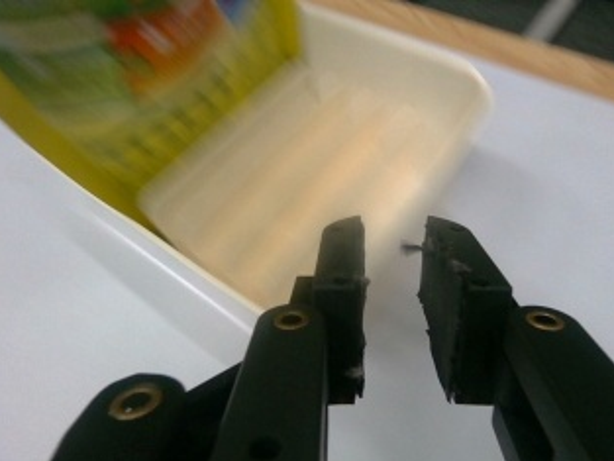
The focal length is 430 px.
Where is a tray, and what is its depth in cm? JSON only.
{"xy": [465, 83], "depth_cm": 21.0}
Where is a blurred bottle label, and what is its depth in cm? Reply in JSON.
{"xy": [134, 67], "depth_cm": 21.1}
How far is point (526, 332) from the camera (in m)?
0.068
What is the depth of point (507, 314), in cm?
7.4
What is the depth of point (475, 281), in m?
0.076
